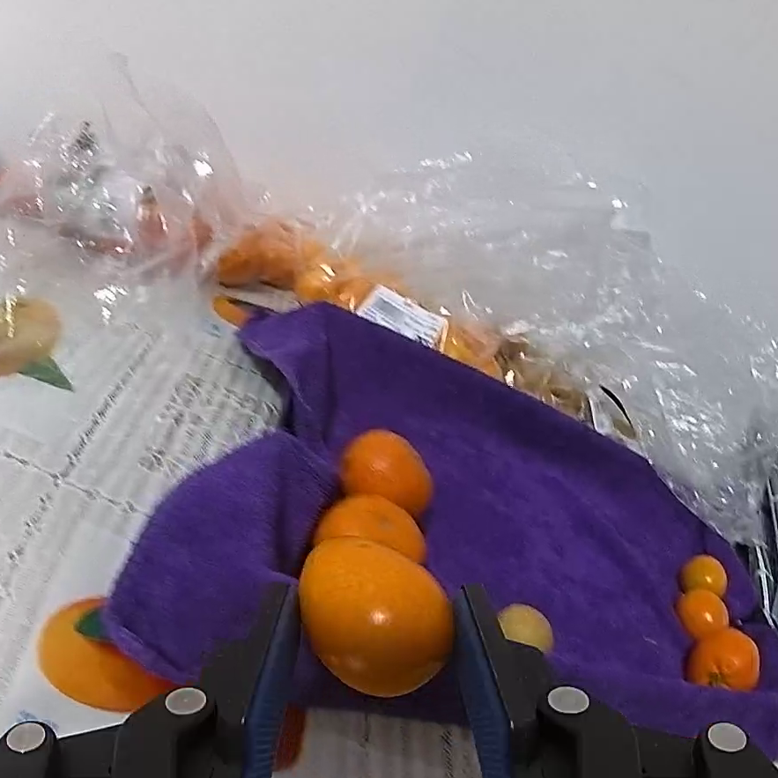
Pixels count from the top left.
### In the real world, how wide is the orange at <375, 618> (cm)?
3.7cm or so.

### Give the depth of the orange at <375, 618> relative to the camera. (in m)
Close to 0.104m.

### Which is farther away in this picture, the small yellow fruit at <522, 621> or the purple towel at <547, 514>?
The purple towel is more distant.

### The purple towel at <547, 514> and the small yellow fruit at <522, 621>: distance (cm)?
Looks like 12.3cm.

